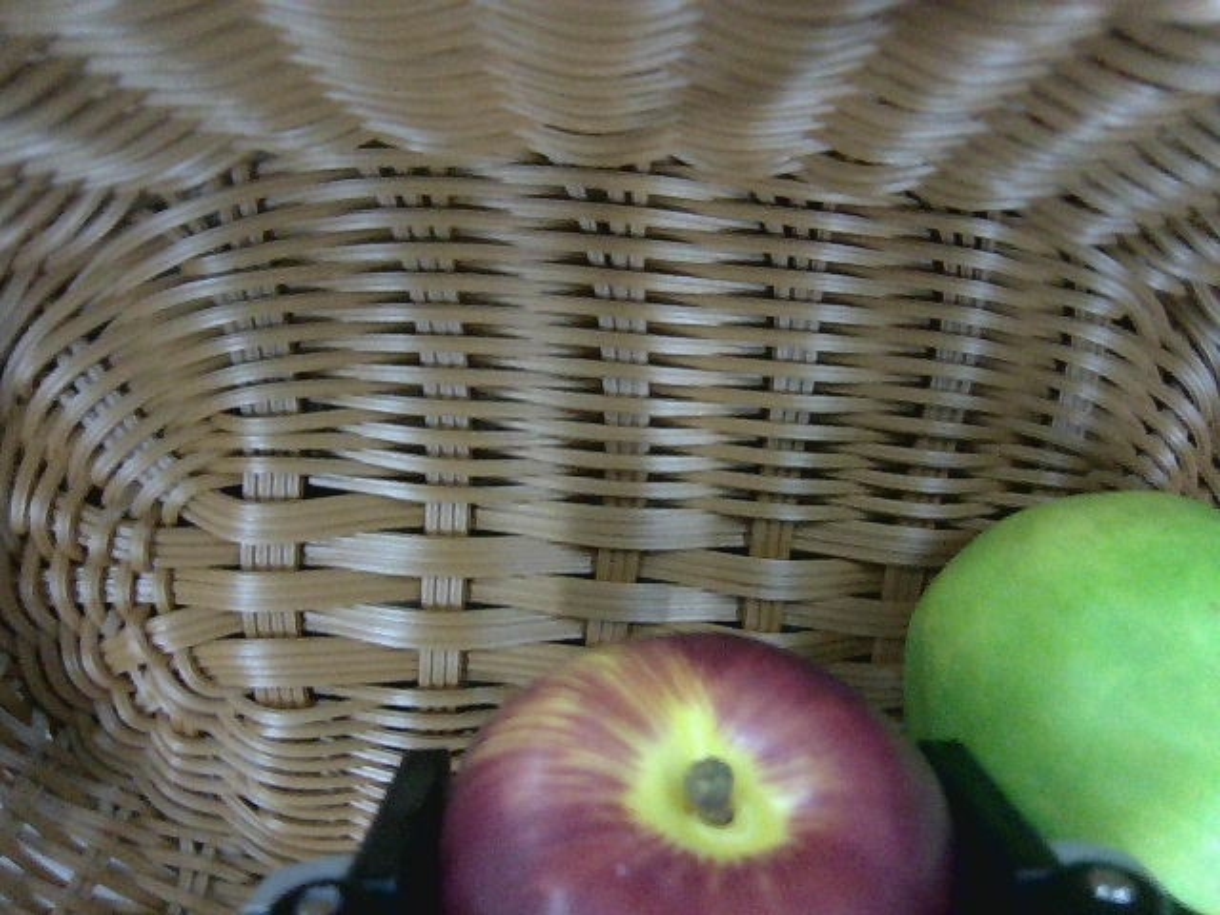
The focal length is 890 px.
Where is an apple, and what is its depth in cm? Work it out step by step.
Position in the image: (696, 772)
Edge pixels: (458, 773), (933, 773)
Size in pixels = 933 - 458 = 475 px
Actual size ≈ 7.2 cm
Depth = focal length · actual size / size in pixels = 890 · 7.2 / 475 = 13.5 cm
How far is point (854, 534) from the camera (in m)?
0.186
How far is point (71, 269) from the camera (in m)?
0.155
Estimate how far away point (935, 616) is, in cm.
16.7
